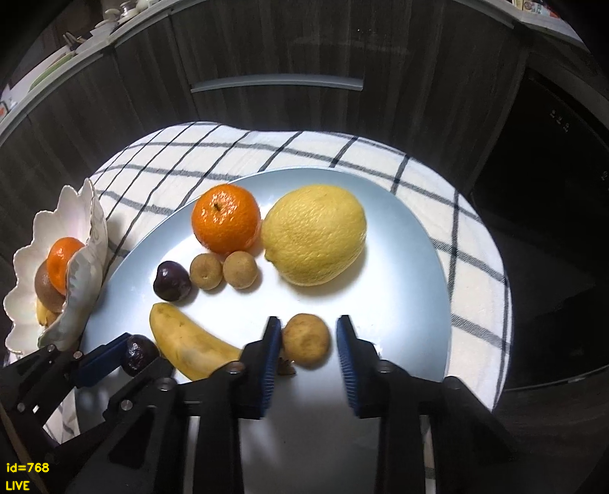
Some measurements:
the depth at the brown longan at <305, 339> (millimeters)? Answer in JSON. {"answer_mm": 110}
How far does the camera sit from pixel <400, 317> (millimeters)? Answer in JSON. {"answer_mm": 129}
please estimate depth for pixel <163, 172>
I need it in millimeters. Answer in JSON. {"answer_mm": 229}
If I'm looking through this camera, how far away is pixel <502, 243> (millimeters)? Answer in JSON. {"answer_mm": 404}
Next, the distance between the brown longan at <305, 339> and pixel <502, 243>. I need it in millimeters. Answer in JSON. {"answer_mm": 544}
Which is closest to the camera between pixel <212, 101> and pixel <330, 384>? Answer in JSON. {"answer": "pixel <330, 384>"}
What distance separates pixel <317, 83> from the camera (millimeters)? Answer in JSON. {"answer_mm": 512}
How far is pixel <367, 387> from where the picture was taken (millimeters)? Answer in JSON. {"answer_mm": 71}
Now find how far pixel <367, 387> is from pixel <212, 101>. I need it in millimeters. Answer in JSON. {"answer_mm": 897}
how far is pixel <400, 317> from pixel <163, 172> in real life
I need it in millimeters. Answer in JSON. {"answer_mm": 287}
